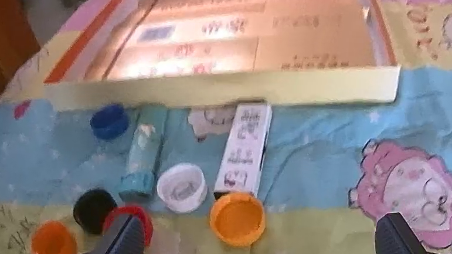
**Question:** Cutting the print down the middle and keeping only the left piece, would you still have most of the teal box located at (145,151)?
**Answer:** yes

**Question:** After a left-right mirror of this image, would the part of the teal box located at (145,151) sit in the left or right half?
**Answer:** right

